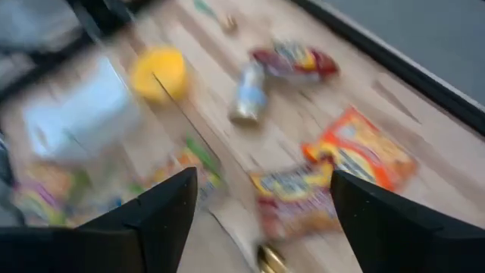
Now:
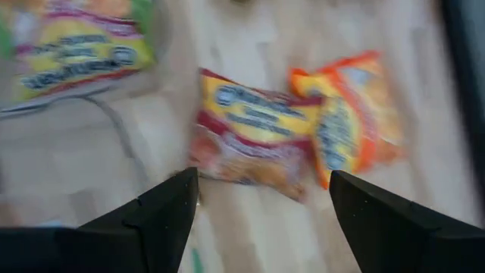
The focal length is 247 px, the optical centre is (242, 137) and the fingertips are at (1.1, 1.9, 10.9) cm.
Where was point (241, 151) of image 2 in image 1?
[293, 212]
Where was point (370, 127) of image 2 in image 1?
[374, 157]
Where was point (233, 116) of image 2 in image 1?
[278, 191]
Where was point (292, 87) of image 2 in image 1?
[308, 157]
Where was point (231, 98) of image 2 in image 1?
[272, 181]
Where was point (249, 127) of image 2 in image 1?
[291, 194]
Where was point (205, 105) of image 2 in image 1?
[259, 192]
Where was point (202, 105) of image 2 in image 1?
[258, 193]
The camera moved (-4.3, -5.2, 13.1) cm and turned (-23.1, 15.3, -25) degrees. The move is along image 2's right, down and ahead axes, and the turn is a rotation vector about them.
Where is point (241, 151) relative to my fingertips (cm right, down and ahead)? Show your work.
Match in image 1: (293, 212)
Lens distortion: small
Corrected for the turn = (293, 212) rotated by (23.1, -15.3, 25) degrees = (213, 112)
Shift in y = 112 - 151 = -39 px
Pixels from centre = 112 - 137 = -25 px
Depth = (focal length * move down - pixels from centre * move ahead) / shift = (247 * (-5.2) - (-25) * 13.1) / (-39) = (-1284.4 - (-327.5)) / (-39) = -956.9 / (-39) = 24.5 cm
Right of the camera = (x - centre x) * depth / focal length = (241 - 242) * 24.5 / 247 = -0.1 cm
Down from the camera = (y - centre y) * depth / focal length = (151 - 137) * 24.5 / 247 = 1.4 cm
Offset = (right, down, depth) - fingertips = (-0.1, 1.4, 24.5) - (1.1, 1.9, 10.9) = (-1.2, -0.5, 13.6) cm
Would closing now pinch that exact spot? no
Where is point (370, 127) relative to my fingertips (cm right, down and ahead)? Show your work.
Match in image 1: (374, 157)
Lens distortion: small
Corrected for the turn = (374, 157) rotated by (23.1, -15.3, 25) degrees = (302, 97)
Shift in x = 302 - 370 = -68 px
Pixels from centre = 302 - 242 = 60 px
Depth = (focal length * move right - pixels from centre * move ahead) / shift = (247 * (-4.3) - 60 * 13.1) / (-68) = (-1062.1 - 786) / (-68) = -1848.1 / (-68) = 27.2 cm
Right of the camera = (x - centre x) * depth / focal length = (370 - 242) * 27.2 / 247 = 14.1 cm
Down from the camera = (y - centre y) * depth / focal length = (127 - 137) * 27.2 / 247 = -1.1 cm
Offset = (right, down, depth) - fingertips = (14.1, -1.1, 27.2) - (1.1, 1.9, 10.9) = (13.0, -3.0, 16.3) cm
Would closing now pinch that exact spot? no
